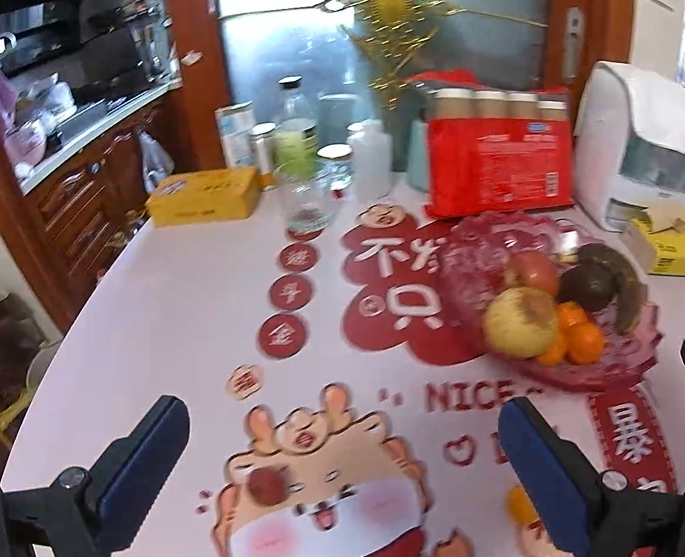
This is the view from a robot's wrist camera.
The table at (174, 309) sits 0.425 meters from the camera.
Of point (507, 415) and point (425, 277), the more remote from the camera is point (425, 277).
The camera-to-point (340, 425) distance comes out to 0.309 meters.
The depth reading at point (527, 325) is 0.279 meters.
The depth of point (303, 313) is 0.414 meters.
